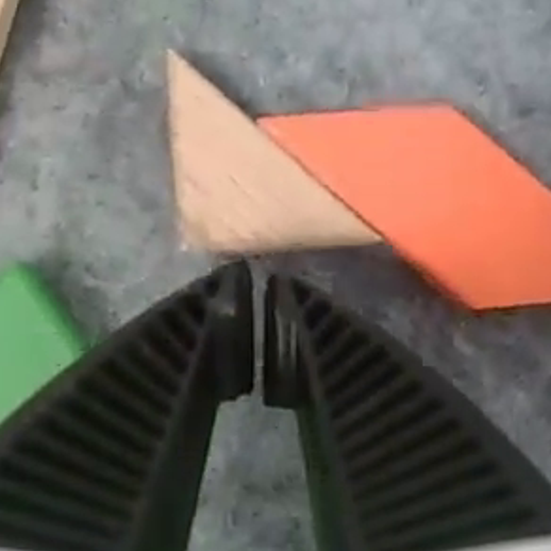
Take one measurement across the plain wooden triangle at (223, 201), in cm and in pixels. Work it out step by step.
Physical span ≈ 2.3 cm
Edges: (183, 245), (276, 144)
Span in pixels = √((276 − 183)² + (245 − 144)²) = 137 px
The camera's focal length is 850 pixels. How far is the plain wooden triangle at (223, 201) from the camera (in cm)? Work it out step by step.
Depth = focal length × physical span ÷ span in pixels = 850 × 2.3 ÷ 137 = 14.3 cm
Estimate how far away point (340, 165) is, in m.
0.143
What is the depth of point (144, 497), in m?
0.085
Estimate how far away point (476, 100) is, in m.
0.158
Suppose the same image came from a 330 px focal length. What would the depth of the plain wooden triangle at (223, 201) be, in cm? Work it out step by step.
Depth = focal length × physical span ÷ span in pixels = 330 × 2.3 ÷ 137 = 5.5 cm
